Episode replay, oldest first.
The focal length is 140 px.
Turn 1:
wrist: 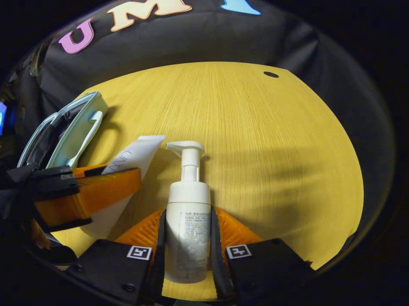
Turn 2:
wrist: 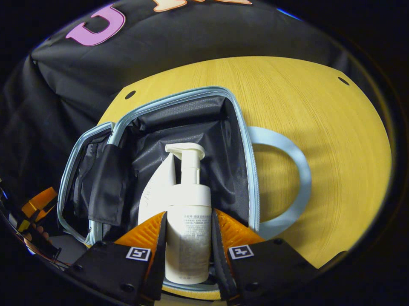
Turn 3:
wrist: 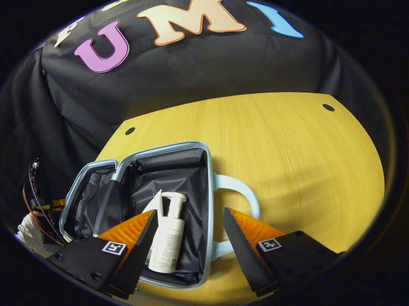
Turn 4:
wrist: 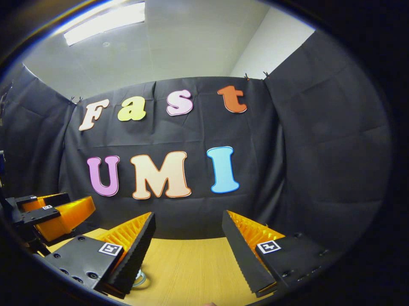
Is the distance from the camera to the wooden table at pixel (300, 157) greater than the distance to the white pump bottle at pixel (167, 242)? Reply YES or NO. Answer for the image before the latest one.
YES
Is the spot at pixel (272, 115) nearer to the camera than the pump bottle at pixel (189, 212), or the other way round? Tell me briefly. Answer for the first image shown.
The pump bottle at pixel (189, 212) is nearer.
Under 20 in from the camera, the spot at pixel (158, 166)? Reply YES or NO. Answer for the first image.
YES
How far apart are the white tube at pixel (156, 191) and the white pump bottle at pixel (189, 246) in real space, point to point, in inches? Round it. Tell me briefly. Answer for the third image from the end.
About 4 in.
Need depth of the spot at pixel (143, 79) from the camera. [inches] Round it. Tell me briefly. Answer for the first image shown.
Its depth is about 15 in.
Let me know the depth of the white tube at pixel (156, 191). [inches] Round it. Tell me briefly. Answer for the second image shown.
I'd say 6 in.
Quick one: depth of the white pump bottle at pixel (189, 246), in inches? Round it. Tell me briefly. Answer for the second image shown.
Its depth is about 4 in.
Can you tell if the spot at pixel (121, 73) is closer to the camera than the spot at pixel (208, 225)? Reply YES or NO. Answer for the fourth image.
NO
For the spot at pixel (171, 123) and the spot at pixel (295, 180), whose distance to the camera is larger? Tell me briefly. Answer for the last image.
It would be the spot at pixel (171, 123).
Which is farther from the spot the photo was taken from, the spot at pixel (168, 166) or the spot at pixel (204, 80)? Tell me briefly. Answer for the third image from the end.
The spot at pixel (204, 80) is more distant.
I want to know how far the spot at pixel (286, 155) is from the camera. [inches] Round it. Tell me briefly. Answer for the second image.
I'd estimate 7 in.
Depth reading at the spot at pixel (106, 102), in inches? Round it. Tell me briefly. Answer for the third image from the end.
Close to 24 in.
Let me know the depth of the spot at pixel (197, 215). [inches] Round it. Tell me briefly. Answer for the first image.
The camera is 4 in from the spot at pixel (197, 215).
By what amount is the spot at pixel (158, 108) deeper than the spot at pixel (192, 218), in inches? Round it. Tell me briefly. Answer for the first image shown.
Depth difference is 6 in.
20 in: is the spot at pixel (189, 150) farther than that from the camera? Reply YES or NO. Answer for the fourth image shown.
YES
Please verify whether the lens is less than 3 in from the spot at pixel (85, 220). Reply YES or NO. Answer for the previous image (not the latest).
NO
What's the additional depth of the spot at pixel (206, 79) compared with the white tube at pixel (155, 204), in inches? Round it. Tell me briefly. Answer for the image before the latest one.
The spot at pixel (206, 79) is farther by 10 in.
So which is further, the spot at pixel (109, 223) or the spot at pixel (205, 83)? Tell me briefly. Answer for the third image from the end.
The farther one is the spot at pixel (205, 83).
